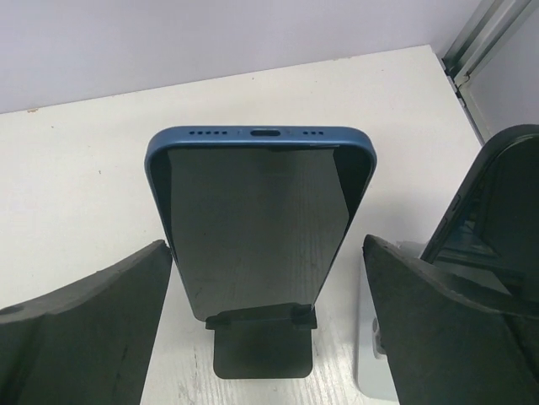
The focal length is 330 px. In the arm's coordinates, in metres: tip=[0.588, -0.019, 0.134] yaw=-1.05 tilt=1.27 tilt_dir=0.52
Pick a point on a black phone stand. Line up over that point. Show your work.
Black phone stand: pixel (263, 342)
Going straight down, the gripper lands at: (267, 245)
Error right in the image ≈ -0.004 m
Error up in the image ≈ -0.041 m
Image right, in the arm's axes = (cos(yaw), sin(yaw)) = (cos(-1.05), sin(-1.05)) = (0.498, -0.867)
Image up, in the arm's axes = (-sin(yaw), cos(yaw)) = (0.867, 0.498)
Move = error right × image right + error up × image up = -0.004 × (0.498, -0.867) + (-0.041) × (0.867, 0.498) = (-0.038, -0.017) m
New position = tip + move = (0.588, -0.019) + (-0.038, -0.017) = (0.550, -0.036) m
Length of the move = √((-0.038)² + (-0.017)²) = 0.042 m
Lined up already (within 0.02 m)? 0.042 ≥ 0.02, so no
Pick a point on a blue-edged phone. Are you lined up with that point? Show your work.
Blue-edged phone: pixel (257, 202)
Going straight down, the gripper lands at: (267, 245)
Error right in the image ≈ -0.004 m
Error up in the image ≈ 0.003 m
Image right, in the arm's axes = (cos(yaw), sin(yaw)) = (cos(-1.05), sin(-1.05)) = (0.498, -0.867)
Image up, in the arm's axes = (-sin(yaw), cos(yaw)) = (0.867, 0.498)
Move = error right × image right + error up × image up = -0.004 × (0.498, -0.867) + 0.003 × (0.867, 0.498) = (0.001, 0.005) m
New position = tip + move = (0.588, -0.019) + (0.001, 0.005) = (0.589, -0.014) m
Length of the move = √(0.001² + 0.005²) = 0.005 m
Lined up (within 0.02 m)? 0.005 < 0.02, so yes
